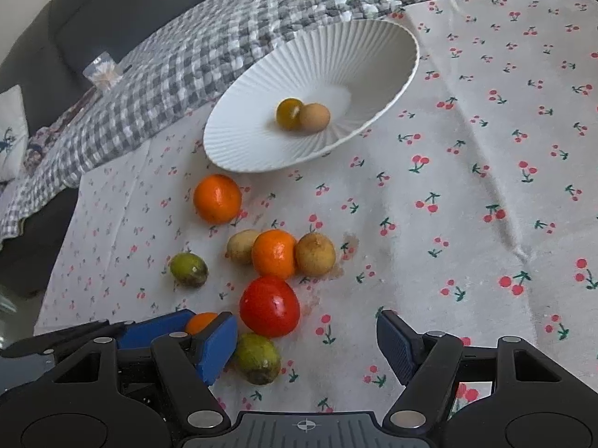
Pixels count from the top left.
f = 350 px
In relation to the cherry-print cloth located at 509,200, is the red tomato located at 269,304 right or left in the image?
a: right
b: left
b
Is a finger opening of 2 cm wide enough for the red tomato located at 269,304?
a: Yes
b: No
b
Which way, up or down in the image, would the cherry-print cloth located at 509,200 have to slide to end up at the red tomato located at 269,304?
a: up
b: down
b
